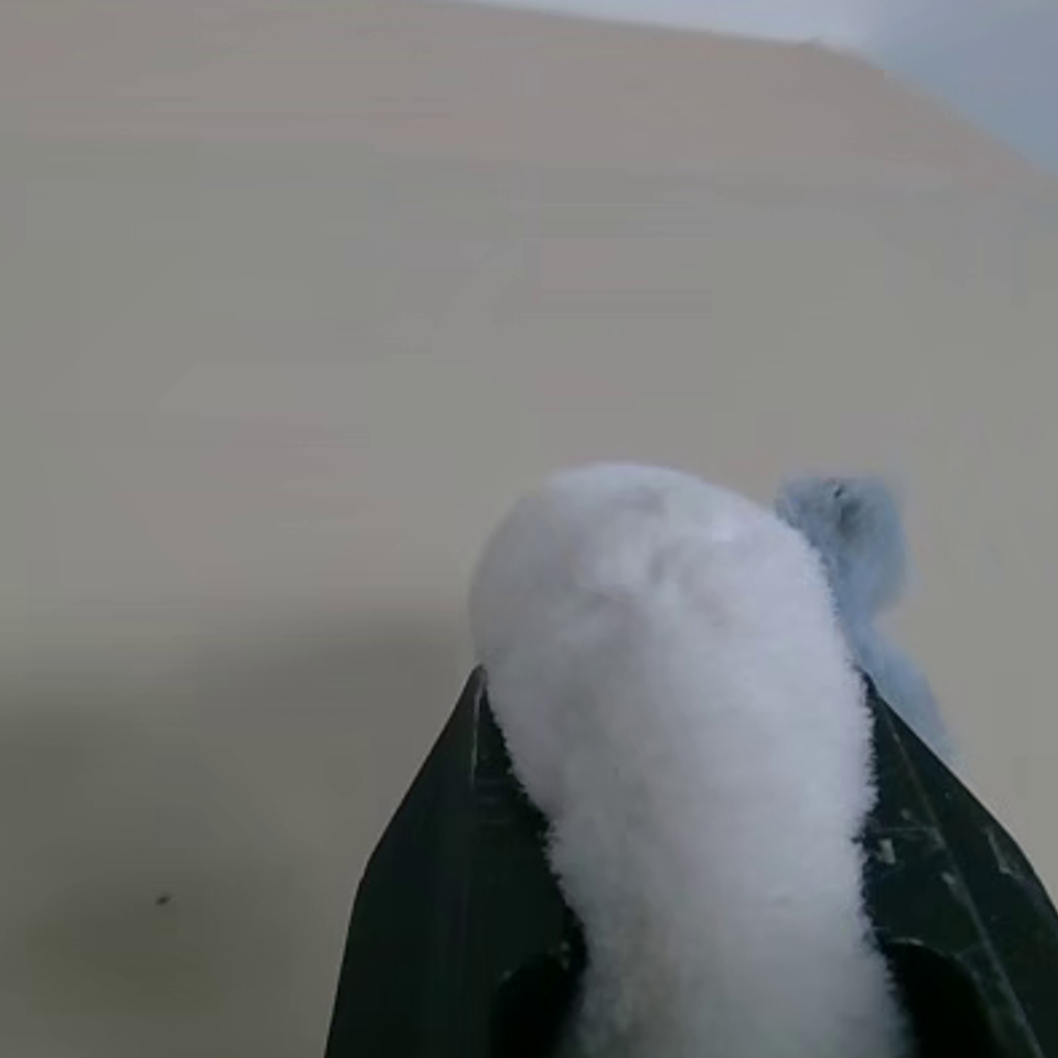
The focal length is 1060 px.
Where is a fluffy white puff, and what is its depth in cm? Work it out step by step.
Location: (676, 689)
Edge pixels: (550, 844), (871, 797)
Span in pixels = √((871 − 550)² + (844 − 797)²) = 324 px
True span ≈ 2.0 cm
Depth = focal length × true span / span in pixels = 1060 × 2.0 / 324 = 6.5 cm
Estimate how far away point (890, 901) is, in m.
0.062
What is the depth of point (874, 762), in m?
0.069
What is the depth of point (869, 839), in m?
0.065
